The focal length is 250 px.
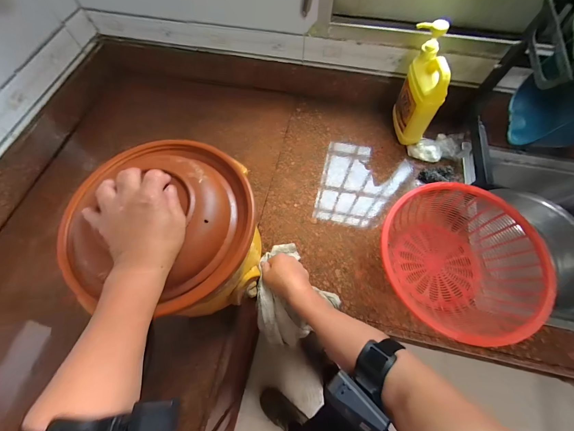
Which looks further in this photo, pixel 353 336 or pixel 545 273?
pixel 545 273

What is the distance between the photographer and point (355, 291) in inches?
19.96

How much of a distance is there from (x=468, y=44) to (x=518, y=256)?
0.446m

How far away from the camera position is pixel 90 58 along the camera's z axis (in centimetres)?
68.0

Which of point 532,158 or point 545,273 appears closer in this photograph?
point 545,273

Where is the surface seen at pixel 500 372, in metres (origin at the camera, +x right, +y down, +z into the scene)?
(1.098, 0.808, 1.283)

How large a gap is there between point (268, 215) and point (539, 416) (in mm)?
1697

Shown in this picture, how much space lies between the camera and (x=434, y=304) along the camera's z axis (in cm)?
48.6

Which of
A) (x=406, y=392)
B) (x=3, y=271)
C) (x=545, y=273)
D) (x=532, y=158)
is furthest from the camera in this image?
(x=532, y=158)

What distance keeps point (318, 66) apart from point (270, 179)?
0.324 meters

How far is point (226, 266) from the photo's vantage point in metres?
0.324

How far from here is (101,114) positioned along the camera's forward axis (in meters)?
0.740

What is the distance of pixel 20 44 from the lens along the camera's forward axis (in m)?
0.563

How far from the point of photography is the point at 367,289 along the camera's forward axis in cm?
50.9

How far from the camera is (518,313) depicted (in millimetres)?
424

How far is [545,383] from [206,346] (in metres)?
1.553

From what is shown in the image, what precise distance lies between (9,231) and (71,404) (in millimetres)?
615

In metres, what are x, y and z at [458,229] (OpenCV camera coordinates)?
(0.370, 0.029, 0.535)

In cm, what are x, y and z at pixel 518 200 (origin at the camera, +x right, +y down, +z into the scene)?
(72.6, -4.6, 78.0)

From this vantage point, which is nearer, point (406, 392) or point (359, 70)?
point (406, 392)

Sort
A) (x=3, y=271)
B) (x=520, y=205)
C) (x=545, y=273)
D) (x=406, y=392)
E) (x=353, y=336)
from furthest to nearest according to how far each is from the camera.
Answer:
(x=520, y=205), (x=3, y=271), (x=545, y=273), (x=353, y=336), (x=406, y=392)

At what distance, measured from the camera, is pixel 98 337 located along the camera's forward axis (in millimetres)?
207

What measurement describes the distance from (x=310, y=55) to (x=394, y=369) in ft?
2.198
